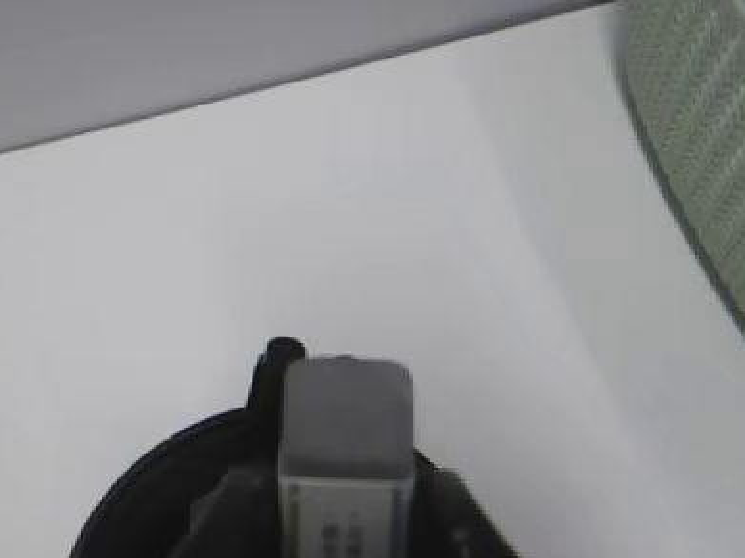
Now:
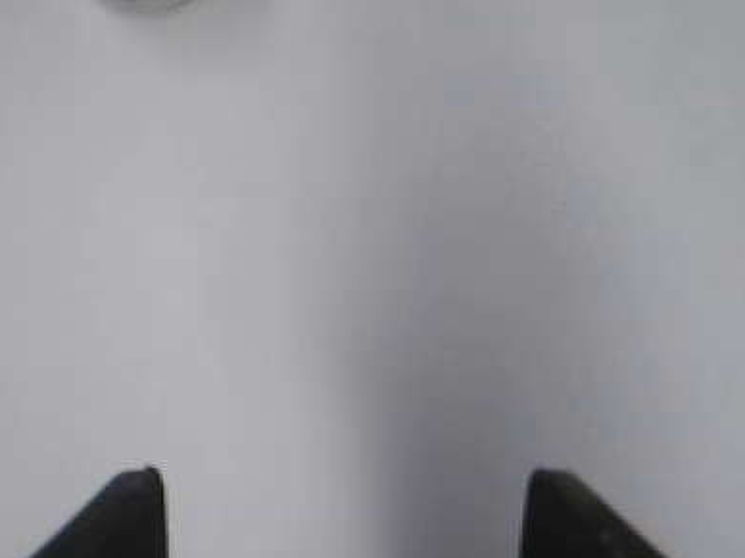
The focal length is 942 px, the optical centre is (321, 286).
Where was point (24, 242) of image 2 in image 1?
out of view
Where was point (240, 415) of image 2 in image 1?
out of view
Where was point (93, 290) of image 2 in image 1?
out of view
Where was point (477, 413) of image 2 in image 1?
out of view
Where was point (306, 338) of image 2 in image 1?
out of view
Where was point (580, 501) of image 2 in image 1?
on the gripper
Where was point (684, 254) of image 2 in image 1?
out of view
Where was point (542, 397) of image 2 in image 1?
out of view
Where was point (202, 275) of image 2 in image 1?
out of view
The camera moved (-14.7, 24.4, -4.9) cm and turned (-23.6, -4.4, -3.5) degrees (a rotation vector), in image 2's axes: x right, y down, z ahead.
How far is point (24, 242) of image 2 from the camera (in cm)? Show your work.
Match in image 1: out of view, so can't triangulate
Estimated depth ≈ 34.2 cm
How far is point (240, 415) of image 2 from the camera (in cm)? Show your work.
Match in image 1: out of view, so can't triangulate
Estimated depth ≈ 34.2 cm
